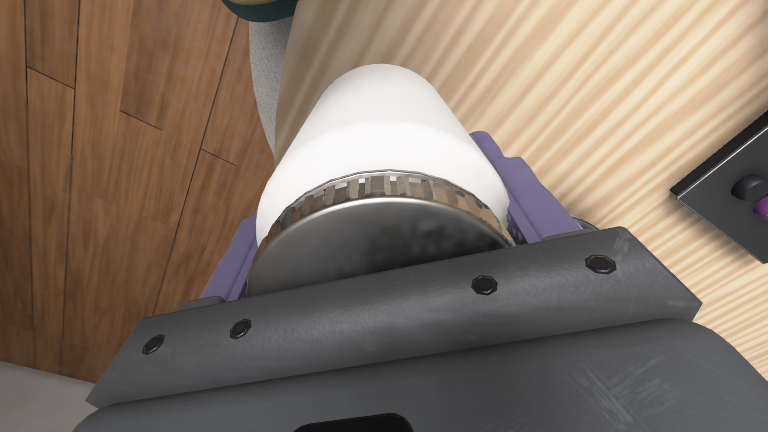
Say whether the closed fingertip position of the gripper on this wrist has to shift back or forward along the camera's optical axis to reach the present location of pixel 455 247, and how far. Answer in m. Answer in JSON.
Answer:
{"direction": "back", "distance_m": 0.082}

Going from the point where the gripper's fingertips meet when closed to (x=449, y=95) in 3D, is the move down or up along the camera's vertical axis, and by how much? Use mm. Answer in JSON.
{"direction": "up", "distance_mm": 94}

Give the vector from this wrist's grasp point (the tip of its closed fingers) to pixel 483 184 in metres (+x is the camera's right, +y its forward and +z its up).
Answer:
(0.030, -0.065, -0.012)

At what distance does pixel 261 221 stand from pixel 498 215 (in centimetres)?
7.0

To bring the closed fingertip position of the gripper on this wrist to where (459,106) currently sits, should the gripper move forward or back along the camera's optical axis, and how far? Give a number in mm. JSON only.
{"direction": "forward", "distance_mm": 152}

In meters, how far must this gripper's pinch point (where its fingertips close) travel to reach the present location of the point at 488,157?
0.053

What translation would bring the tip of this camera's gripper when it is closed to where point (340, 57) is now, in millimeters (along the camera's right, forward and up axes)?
(-37, 128, 121)

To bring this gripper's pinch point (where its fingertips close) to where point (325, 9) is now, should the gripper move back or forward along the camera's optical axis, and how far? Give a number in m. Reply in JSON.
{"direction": "forward", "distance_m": 0.108}

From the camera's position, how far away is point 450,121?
10.3 cm

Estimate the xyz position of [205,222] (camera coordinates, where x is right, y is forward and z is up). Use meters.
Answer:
(-0.734, 1.283, -0.027)

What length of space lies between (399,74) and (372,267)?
10.9 centimetres

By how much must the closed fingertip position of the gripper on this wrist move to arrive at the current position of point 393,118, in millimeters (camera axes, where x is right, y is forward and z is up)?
(5, -66, 6)

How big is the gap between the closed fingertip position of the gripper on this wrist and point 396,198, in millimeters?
90

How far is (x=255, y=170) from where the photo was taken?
1156 mm

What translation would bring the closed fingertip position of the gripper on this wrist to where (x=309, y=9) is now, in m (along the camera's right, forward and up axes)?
(-0.060, 0.108, 0.151)

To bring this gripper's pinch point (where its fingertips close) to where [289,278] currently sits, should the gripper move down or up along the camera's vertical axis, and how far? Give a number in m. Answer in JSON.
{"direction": "down", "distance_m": 0.035}

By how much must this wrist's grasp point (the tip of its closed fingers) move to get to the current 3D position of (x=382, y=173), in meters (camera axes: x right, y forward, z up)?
(0.002, -0.079, -0.010)

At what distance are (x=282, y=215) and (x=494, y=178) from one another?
59 millimetres

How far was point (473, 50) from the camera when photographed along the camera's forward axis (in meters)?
0.277

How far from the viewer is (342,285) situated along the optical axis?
0.222ft
